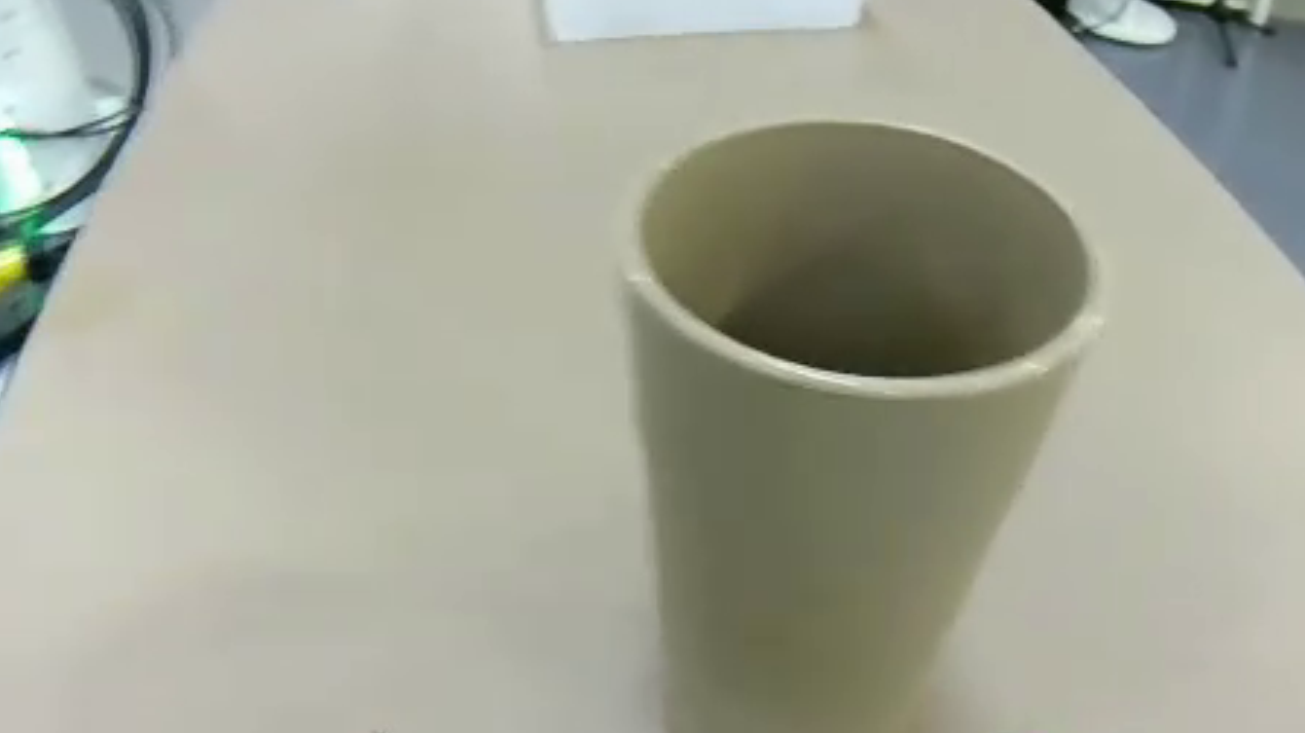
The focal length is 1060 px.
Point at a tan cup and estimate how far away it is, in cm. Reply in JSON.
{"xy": [862, 308], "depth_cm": 23.2}
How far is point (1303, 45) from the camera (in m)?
2.91
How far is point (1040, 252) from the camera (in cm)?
19.6
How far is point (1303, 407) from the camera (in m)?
0.39
